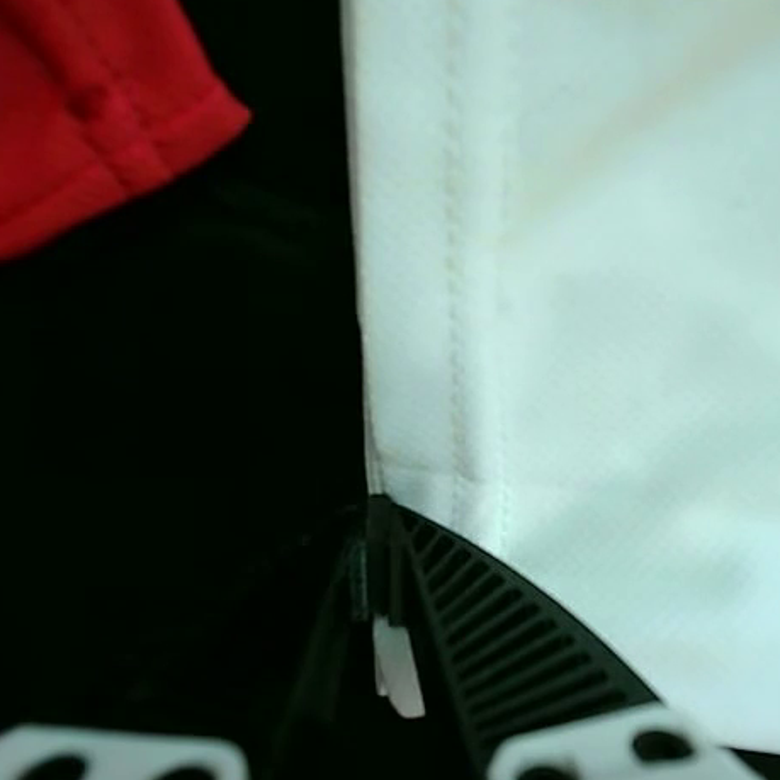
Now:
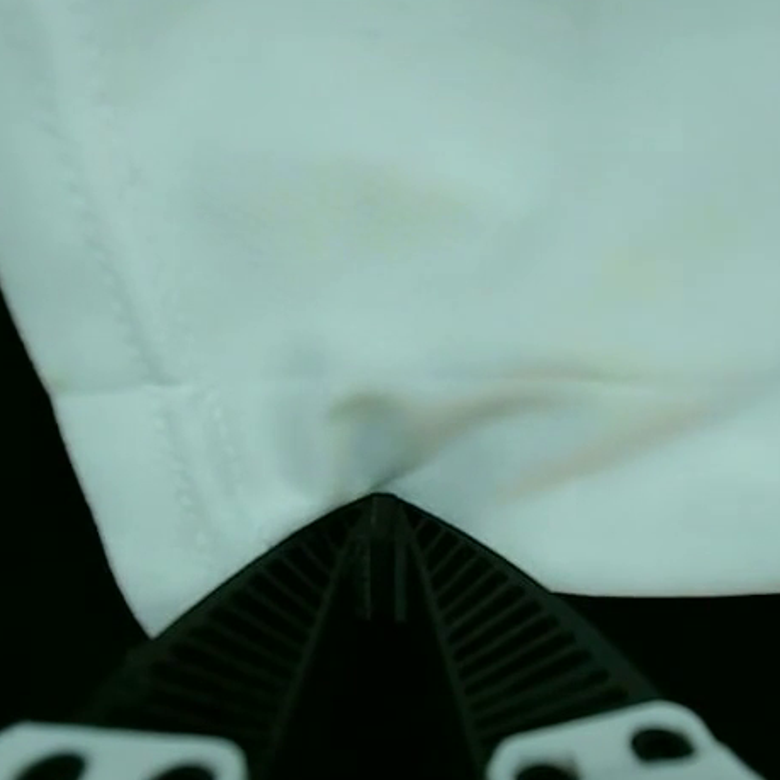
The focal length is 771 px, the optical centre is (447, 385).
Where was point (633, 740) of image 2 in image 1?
on the gripper
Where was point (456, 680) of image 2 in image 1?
on the gripper
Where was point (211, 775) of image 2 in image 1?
on the gripper
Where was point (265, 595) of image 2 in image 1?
on the gripper
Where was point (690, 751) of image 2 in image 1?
on the gripper
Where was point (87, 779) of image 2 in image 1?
on the gripper
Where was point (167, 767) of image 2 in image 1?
on the gripper
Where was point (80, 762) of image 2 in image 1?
on the gripper
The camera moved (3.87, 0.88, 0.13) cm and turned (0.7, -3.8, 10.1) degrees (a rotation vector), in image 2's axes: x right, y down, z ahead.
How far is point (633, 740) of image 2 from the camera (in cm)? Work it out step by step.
Same point in image 1: it moves with the camera, so can't triangulate
Estimated depth ~ 8.6 cm
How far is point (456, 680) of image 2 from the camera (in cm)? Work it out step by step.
Same point in image 1: it moves with the camera, so can't triangulate
Estimated depth ~ 9.8 cm
